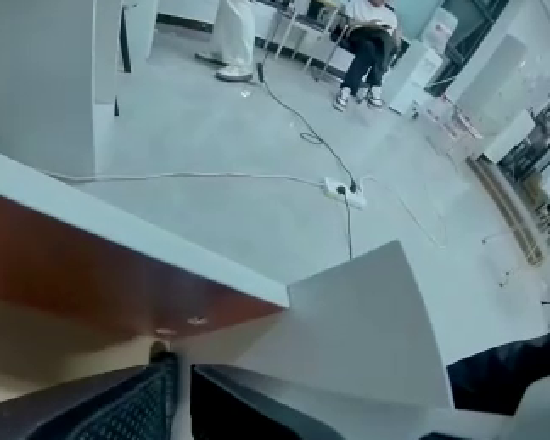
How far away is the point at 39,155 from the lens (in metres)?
0.50

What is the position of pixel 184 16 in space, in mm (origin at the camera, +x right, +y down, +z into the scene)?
(-651, -1843, 1893)

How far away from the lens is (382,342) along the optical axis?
0.10 m

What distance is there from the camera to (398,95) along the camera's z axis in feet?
8.98

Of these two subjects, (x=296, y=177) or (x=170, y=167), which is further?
(x=296, y=177)

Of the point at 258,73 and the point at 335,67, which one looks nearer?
the point at 258,73

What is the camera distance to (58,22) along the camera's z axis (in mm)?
313

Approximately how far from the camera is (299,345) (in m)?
0.11

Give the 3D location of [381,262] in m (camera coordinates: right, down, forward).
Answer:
(0.046, 0.017, 0.114)

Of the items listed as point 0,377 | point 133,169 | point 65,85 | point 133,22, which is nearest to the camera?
point 0,377

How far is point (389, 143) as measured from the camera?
199.0cm

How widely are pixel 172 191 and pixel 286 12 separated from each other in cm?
227.2

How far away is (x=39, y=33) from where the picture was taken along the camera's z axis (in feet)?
1.00

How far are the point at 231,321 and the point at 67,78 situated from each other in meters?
0.61

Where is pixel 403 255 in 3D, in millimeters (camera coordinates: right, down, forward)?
(54, 14, 110)

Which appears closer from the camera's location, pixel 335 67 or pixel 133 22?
pixel 133 22

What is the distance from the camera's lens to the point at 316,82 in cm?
218.1

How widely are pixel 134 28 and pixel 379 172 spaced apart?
4.942ft

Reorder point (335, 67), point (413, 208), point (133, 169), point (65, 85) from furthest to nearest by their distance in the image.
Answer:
point (335, 67), point (413, 208), point (133, 169), point (65, 85)

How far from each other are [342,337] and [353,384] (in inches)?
0.78

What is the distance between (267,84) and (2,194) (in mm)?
1859

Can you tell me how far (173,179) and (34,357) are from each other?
2.552 ft

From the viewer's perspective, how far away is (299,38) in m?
2.26
